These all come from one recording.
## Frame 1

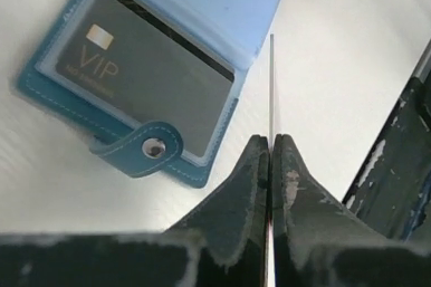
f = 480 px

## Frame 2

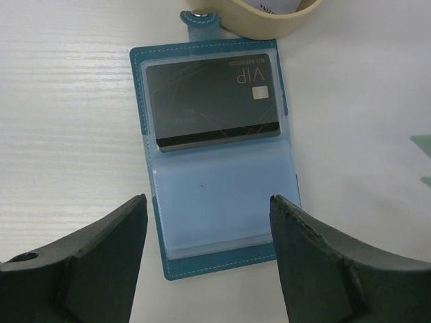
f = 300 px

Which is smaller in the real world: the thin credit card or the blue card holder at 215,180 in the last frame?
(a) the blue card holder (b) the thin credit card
b
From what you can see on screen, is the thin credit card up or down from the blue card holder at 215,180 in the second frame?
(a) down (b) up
b
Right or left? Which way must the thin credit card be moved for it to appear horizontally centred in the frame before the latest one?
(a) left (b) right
b
